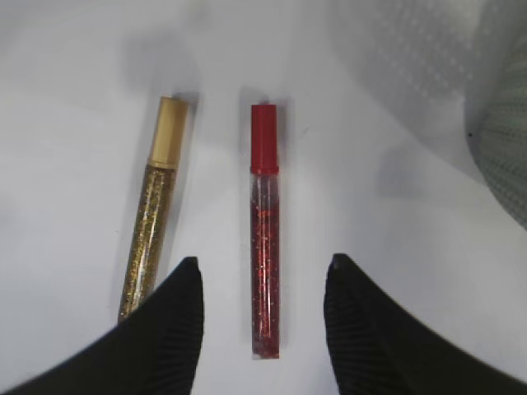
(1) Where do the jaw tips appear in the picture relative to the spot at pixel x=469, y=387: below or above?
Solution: Above.
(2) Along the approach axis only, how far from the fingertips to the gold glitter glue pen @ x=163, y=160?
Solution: 7.6cm.
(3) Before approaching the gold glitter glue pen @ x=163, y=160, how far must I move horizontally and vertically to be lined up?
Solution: Left 4.4cm, up 0.5cm.
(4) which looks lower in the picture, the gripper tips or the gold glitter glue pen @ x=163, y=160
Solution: The gripper tips.
